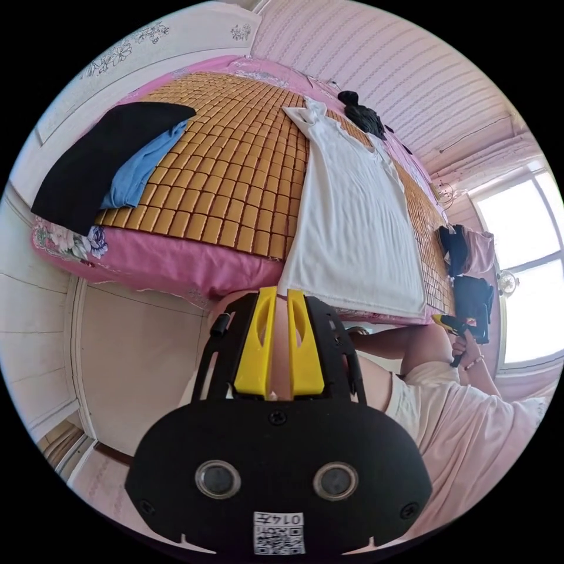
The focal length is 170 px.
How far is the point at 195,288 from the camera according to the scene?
10.95 inches

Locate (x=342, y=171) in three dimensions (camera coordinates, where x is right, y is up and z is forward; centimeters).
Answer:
(17.9, 35.3, 41.3)

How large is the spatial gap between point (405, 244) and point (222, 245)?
1.958ft

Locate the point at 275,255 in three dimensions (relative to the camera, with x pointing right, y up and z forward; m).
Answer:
(-0.014, 0.056, 0.282)

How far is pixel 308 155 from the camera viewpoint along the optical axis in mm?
366

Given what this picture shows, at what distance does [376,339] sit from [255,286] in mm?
794

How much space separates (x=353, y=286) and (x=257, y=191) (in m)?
0.283

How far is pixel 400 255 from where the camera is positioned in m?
0.461

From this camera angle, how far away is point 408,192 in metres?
0.691

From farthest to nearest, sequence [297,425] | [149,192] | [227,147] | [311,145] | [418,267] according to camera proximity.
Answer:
[418,267] → [311,145] → [227,147] → [149,192] → [297,425]

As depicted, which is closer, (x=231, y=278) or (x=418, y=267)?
(x=231, y=278)

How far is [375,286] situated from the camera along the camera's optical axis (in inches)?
14.92

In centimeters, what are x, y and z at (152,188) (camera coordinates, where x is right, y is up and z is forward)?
(-23.7, 17.9, 20.9)

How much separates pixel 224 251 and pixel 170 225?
0.104 m

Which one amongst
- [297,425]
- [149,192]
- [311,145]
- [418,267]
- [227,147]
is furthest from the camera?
[418,267]

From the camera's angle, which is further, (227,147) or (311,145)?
(311,145)

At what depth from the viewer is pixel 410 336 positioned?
610 millimetres

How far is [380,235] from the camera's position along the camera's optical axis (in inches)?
16.86

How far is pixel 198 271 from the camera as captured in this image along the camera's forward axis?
0.253 metres

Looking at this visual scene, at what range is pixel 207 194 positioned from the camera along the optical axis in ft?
0.820

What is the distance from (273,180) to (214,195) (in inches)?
5.15

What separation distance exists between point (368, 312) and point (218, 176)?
44.6cm

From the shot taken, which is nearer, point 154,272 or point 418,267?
point 154,272
